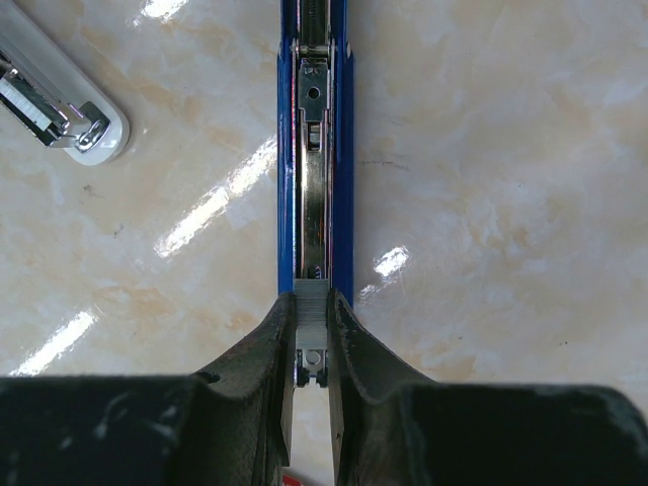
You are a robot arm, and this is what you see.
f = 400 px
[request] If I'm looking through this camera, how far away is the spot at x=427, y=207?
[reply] I'd estimate 183 millimetres.
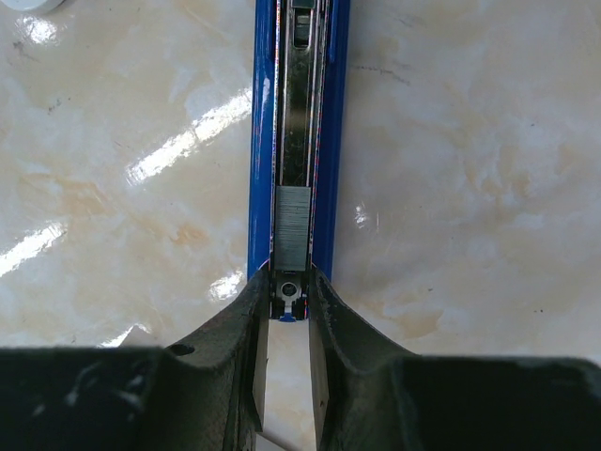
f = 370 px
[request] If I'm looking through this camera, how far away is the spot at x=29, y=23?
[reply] I'd estimate 136 millimetres.
